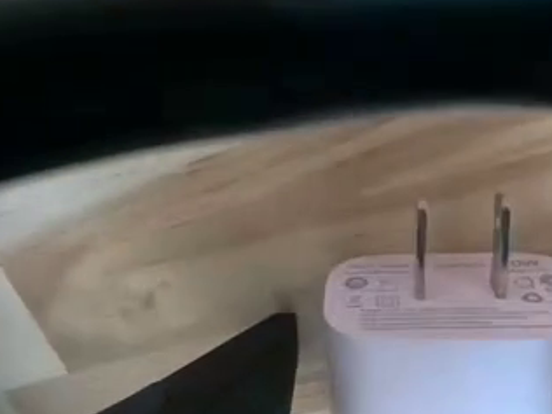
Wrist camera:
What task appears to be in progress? Possibly reaching to grasp a charger.
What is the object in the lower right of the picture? It is a white plug-in power adapter.
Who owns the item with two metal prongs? The photo does not show who owns it.
What's the distance between the spot at x=205, y=304 and the white plug-in charger at pixel x=462, y=390? Reply in plain English. Estimated: 5.4 centimeters.
What depth does the camera see the white plug-in charger at pixel x=462, y=390 at? Reply in plain English. Looks like 7.9 centimeters.
Compared with the spot at x=551, y=360, is the spot at x=303, y=144 farther from the camera? Yes.
